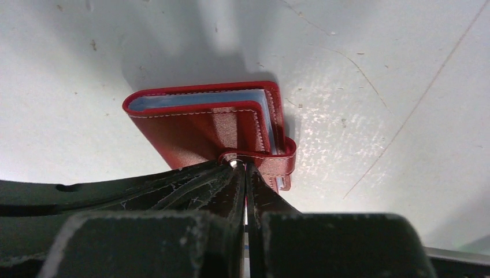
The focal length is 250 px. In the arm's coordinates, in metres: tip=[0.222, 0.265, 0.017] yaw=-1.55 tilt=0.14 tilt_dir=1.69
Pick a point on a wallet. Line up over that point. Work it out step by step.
Wallet: pixel (204, 123)
Where the gripper would land: (249, 146)
Error right in the image ≈ -0.021 m
Error up in the image ≈ 0.035 m
Image right, in the arm's axes = (cos(yaw), sin(yaw)) = (cos(-1.55), sin(-1.55)) = (0.021, -1.000)
Image up, in the arm's axes = (-sin(yaw), cos(yaw)) = (1.000, 0.021)
Move = error right * image right + error up * image up = -0.021 * (0.021, -1.000) + 0.035 * (1.000, 0.021) = (0.035, 0.022) m
New position = tip + move = (0.222, 0.265) + (0.035, 0.022) = (0.257, 0.287) m
Length of the move = sqrt(0.035^2 + 0.022^2) = 0.041 m
Lined up before moving (within 0.02 m)? 0.041 >= 0.02, so no
